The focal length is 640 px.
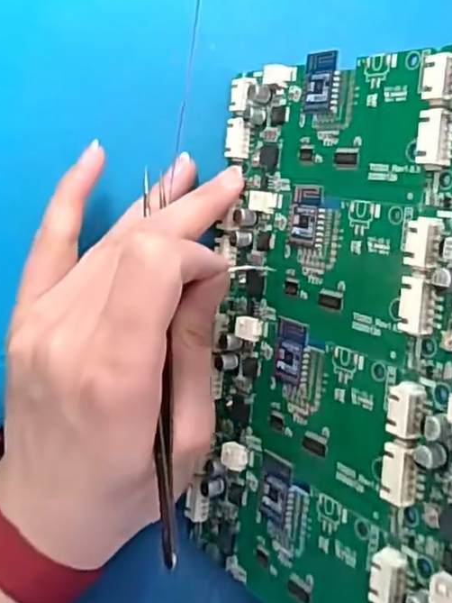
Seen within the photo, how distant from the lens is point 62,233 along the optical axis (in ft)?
0.79

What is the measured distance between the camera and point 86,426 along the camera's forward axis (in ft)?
0.71

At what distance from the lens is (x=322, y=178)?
217mm

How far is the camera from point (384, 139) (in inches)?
7.63

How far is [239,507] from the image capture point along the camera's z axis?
0.849 ft

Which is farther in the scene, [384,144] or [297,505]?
[297,505]

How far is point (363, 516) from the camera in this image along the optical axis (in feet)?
0.68

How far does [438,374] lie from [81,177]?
145 millimetres

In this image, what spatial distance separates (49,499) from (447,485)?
0.443 ft

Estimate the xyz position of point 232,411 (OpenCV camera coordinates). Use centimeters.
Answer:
(0.3, 4.0, 25.9)

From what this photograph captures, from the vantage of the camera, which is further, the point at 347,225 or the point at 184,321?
the point at 184,321

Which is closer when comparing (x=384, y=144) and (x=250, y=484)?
(x=384, y=144)

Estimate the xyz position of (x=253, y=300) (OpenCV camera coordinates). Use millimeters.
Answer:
(11, -1, 247)

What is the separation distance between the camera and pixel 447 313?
17.8 cm

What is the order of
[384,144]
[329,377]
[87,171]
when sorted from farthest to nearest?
[87,171], [329,377], [384,144]

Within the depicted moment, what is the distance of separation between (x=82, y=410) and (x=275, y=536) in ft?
0.27

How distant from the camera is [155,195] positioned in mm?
250

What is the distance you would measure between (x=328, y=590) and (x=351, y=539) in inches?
0.84

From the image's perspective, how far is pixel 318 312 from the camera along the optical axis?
0.722 ft

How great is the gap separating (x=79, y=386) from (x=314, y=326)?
3.07 inches

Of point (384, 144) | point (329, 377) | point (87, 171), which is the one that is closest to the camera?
point (384, 144)

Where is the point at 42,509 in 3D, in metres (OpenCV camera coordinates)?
(-0.062, 0.070, 0.244)

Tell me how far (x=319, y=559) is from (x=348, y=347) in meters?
0.07
